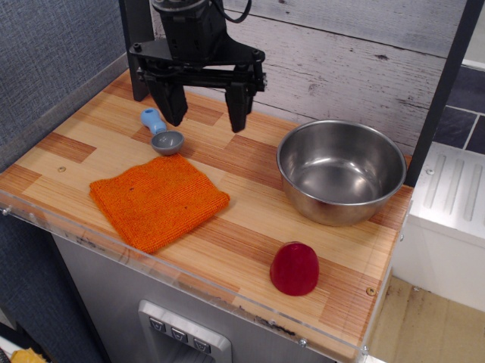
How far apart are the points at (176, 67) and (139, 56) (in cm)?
2.9
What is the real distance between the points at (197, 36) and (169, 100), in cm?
7.0
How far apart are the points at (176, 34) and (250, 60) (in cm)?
5.2
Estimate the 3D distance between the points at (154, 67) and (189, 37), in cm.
5.0
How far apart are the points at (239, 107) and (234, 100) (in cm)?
0.6
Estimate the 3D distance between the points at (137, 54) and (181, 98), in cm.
5.7
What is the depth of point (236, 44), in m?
0.331
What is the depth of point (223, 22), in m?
0.340
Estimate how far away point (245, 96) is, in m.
0.333
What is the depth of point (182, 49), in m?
0.318
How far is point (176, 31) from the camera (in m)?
0.307
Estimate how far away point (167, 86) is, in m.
0.354
